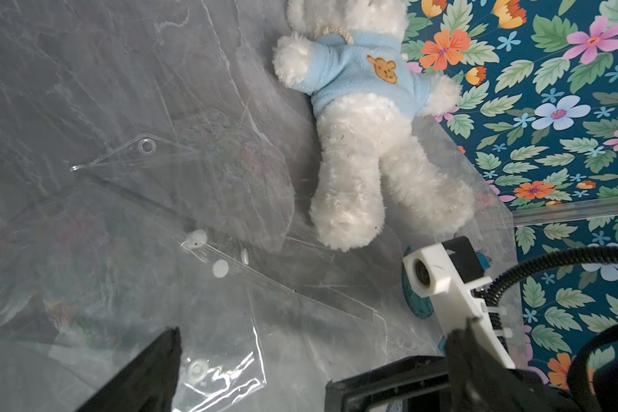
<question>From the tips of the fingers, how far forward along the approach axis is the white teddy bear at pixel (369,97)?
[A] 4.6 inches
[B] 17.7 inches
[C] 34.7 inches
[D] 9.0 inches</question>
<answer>D</answer>
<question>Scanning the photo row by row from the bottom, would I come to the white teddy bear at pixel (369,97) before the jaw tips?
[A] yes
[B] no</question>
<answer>B</answer>
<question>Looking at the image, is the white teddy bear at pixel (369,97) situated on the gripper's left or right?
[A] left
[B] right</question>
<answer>B</answer>
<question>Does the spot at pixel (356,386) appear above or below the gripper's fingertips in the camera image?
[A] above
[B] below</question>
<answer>B</answer>
